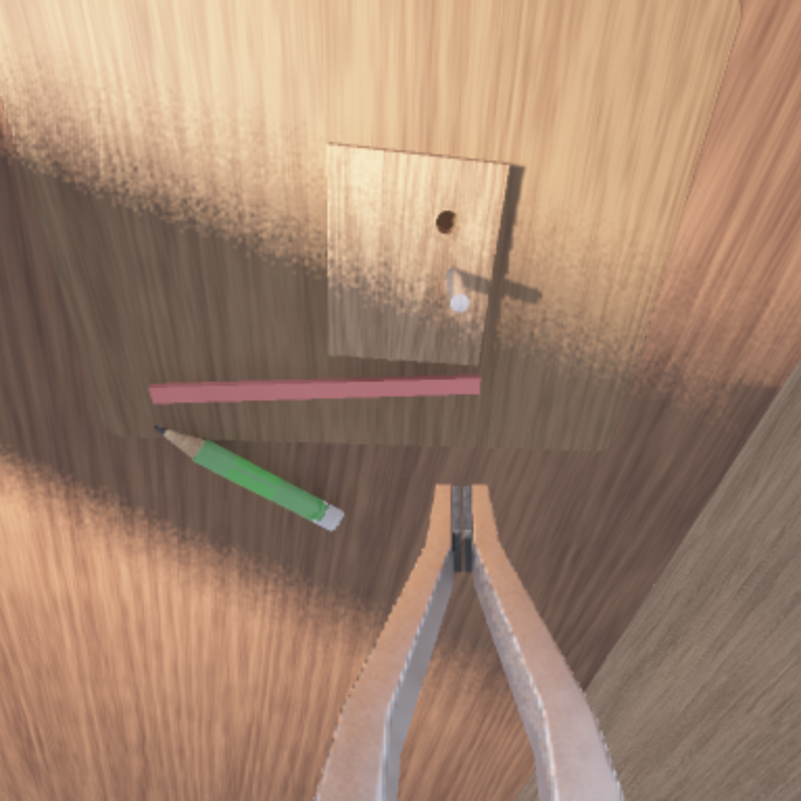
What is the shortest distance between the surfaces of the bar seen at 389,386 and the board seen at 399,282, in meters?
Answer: 0.013
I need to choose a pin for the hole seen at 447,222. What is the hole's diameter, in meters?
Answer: 0.012
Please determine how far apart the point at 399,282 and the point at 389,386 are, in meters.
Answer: 0.072
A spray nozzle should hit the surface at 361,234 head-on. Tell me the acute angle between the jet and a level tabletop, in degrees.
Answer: 90
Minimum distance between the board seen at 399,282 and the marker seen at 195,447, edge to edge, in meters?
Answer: 0.105
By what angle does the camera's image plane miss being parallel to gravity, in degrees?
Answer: 59
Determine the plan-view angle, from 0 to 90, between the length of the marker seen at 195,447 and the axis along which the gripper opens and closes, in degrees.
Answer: 41
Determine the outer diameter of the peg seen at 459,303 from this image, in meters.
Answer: 0.009
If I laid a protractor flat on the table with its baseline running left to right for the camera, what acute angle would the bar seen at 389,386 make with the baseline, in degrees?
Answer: 3
